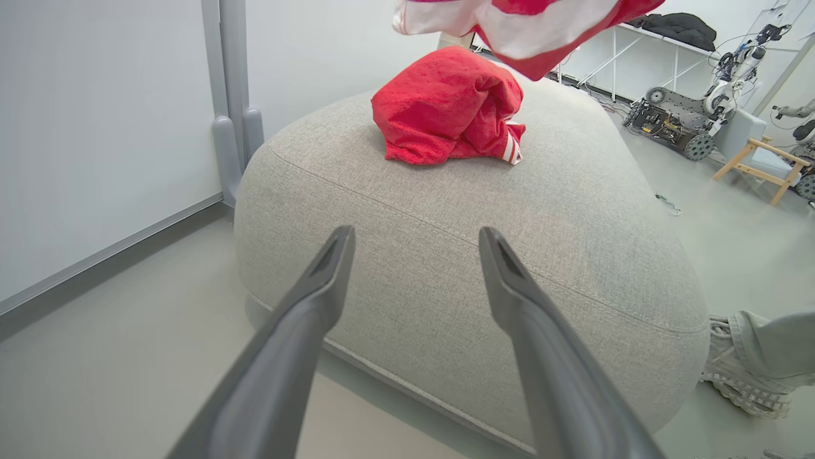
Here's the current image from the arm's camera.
### distance from the bright red clothing to the light-grey seat?
(1) 11.3 cm
(2) 5.7 cm
(1) 11.3 cm

### Tell me the width of the bright red clothing in the real world.
(1) 30.7 cm
(2) 57.5 cm
(3) 16.4 cm
(3) 16.4 cm

### Which sits further from the lens, the grey post or the wooden chair?
(1) the grey post
(2) the wooden chair
(2) the wooden chair

### So how far is the wooden chair from the grey post?
(1) 661.8 cm
(2) 305.0 cm
(2) 305.0 cm

